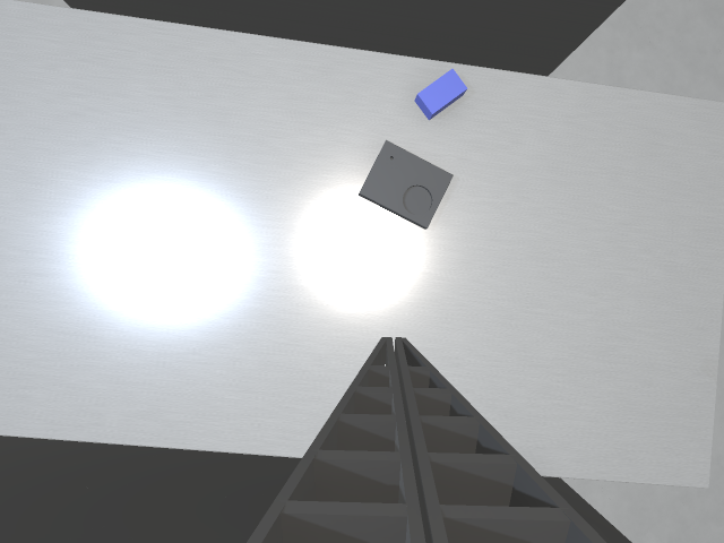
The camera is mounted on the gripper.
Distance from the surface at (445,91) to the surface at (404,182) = 125 millimeters
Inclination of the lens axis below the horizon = 86 degrees
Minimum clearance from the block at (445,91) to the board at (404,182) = 53 millimeters
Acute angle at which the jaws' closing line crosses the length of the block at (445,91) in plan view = 38 degrees
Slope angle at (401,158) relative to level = 0 degrees
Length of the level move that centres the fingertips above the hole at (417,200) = 146 millimeters
